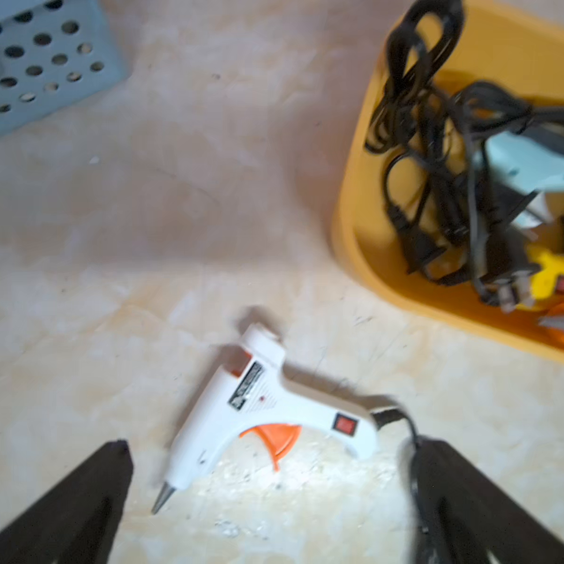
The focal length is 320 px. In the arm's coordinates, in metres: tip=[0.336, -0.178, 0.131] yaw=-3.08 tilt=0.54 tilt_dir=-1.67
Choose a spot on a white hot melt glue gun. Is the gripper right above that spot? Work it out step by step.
White hot melt glue gun: at (250, 400)
Where the gripper would land: (256, 376)
Error right in the image ≈ -0.004 m
Error up in the image ≈ -0.014 m
Image right, in the arm's axes = (cos(yaw), sin(yaw)) = (cos(-3.08), sin(-3.08)) = (-0.998, -0.062)
Image up, in the arm's axes = (-sin(yaw), cos(yaw)) = (0.062, -0.998)
Move = error right * image right + error up * image up = -0.004 * (-0.998, -0.062) + (-0.014) * (0.062, -0.998) = (0.003, 0.014) m
Target = tip + move = (0.336, -0.178) + (0.003, 0.014) = (0.339, -0.164) m
Distance to move = sqrt(0.003^2 + 0.014^2) = 0.014 m
Lined up (within 0.02 m)? 0.014 < 0.02, so yes
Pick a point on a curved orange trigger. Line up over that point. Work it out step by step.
Curved orange trigger: at (278, 435)
Where the gripper would land: (256, 376)
Error right in the image ≈ 0.015 m
Error up in the image ≈ -0.039 m
Image right, in the arm's axes = (cos(yaw), sin(yaw)) = (cos(-3.08), sin(-3.08)) = (-0.998, -0.062)
Image up, in the arm's axes = (-sin(yaw), cos(yaw)) = (0.062, -0.998)
Move = error right * image right + error up * image up = 0.015 * (-0.998, -0.062) + (-0.039) * (0.062, -0.998) = (-0.017, 0.038) m
Target = tip + move = (0.336, -0.178) + (-0.017, 0.038) = (0.319, -0.140) m
Distance to move = sqrt((-0.017)^2 + 0.038^2) = 0.042 m
Lined up before the move (within 0.02 m)? 0.042 >= 0.02, so no
